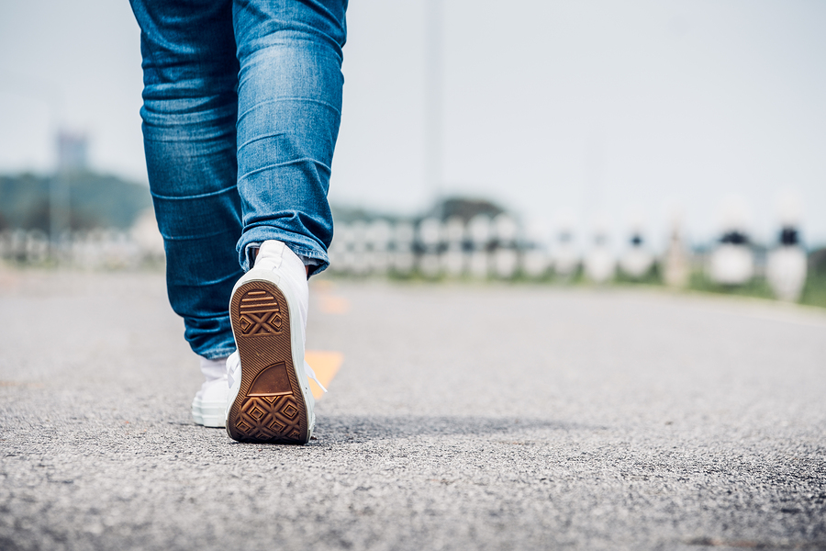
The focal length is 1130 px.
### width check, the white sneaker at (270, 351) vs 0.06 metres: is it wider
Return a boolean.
true

